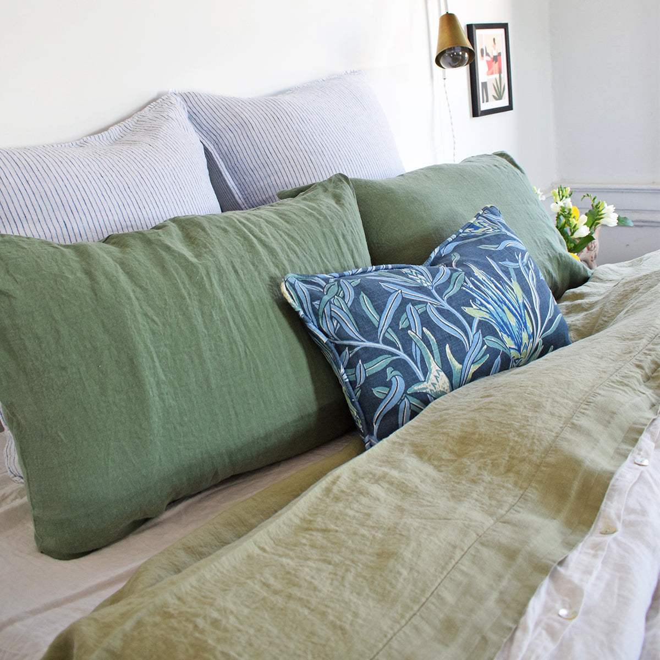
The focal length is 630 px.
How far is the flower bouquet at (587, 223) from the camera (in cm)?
187.5
